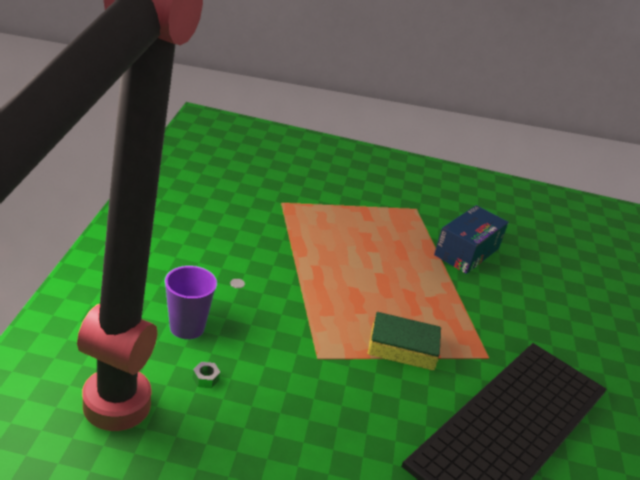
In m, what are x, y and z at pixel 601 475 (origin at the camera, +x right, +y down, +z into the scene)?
(0.382, 0.320, 1.025)

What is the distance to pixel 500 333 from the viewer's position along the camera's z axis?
1239 mm

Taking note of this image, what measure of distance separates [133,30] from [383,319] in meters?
0.635

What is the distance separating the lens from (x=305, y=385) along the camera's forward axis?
3.515 feet

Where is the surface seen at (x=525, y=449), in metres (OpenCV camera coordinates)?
(0.278, 0.284, 1.022)

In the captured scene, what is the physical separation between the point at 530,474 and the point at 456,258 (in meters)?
0.462

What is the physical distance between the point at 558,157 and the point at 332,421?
323.0cm

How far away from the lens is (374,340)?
112.2 cm

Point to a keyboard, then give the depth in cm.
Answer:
(509, 423), 105.3 cm

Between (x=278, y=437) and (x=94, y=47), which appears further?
(x=278, y=437)

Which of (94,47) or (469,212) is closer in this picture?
(94,47)

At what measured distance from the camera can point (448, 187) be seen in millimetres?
1614

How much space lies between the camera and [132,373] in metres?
0.903

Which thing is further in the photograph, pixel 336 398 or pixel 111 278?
pixel 336 398

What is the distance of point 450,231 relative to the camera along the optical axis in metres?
1.347

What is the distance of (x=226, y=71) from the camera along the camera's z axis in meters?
4.128

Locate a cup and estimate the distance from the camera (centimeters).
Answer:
(186, 308), 106.3 centimeters

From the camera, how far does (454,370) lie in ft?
3.765

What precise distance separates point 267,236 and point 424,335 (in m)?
0.361
